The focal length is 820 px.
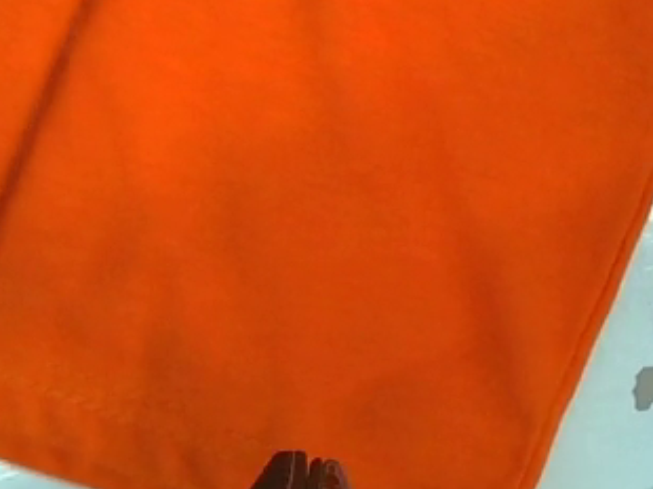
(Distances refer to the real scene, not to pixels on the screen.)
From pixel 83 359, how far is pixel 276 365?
4.0cm

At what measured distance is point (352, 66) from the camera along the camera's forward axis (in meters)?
0.160

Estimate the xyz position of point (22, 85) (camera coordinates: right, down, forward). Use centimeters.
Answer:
(-5.6, -2.9, 15.6)

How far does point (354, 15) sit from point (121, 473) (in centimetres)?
10.5

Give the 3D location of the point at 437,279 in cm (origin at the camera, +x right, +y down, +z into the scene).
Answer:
(2.3, 0.7, 16.9)

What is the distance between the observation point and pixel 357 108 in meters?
0.162

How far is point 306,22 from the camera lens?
0.158 metres

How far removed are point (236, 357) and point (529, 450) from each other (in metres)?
0.067

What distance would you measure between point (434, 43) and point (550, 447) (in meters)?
0.089

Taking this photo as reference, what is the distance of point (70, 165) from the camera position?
16.2cm

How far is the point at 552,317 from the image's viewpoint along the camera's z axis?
170 millimetres

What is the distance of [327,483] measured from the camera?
122mm

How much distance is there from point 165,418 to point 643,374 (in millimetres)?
104

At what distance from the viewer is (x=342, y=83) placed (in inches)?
6.33

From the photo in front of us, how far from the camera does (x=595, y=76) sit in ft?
0.530

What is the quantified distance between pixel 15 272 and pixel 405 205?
79mm

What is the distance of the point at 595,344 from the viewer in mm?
173

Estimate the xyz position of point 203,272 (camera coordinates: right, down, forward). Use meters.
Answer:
(-0.025, 0.006, 0.167)
